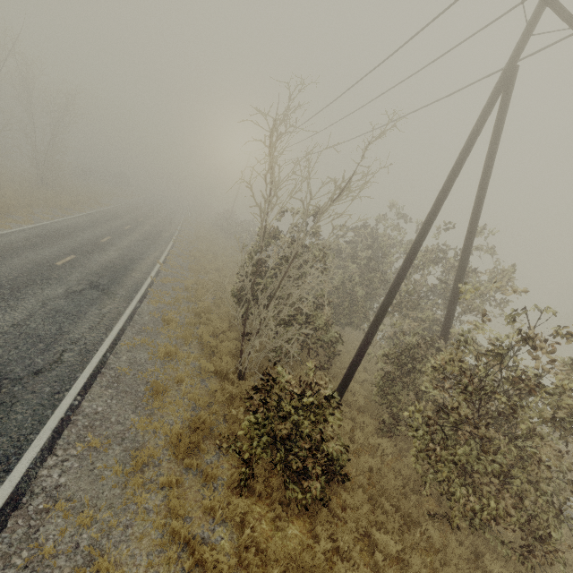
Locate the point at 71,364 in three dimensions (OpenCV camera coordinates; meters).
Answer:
(-5.61, 2.04, 7.47)

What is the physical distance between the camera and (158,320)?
1154 cm

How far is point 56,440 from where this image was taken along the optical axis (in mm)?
5625

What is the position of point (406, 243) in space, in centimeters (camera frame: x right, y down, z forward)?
(626, -221, 1490)

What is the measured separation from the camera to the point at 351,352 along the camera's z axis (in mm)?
14844

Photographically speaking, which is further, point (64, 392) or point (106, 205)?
point (106, 205)

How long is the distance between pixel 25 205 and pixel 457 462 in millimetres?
28184

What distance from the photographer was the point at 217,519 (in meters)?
5.16

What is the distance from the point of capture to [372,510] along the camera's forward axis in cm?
677

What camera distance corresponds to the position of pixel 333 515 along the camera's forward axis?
20.6ft

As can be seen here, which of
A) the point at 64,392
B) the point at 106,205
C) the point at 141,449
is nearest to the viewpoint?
the point at 141,449

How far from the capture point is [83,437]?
5914 millimetres

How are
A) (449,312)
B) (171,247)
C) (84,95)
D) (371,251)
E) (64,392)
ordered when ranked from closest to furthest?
(64,392) < (449,312) < (371,251) < (171,247) < (84,95)

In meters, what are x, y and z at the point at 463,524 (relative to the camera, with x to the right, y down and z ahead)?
(4.49, 6.03, 7.27)

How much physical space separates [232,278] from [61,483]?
52.2 feet

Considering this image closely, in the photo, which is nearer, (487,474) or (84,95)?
(487,474)

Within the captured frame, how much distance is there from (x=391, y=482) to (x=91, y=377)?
26.2 ft

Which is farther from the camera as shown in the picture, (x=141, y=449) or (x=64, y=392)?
(x=64, y=392)

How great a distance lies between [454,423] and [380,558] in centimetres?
298
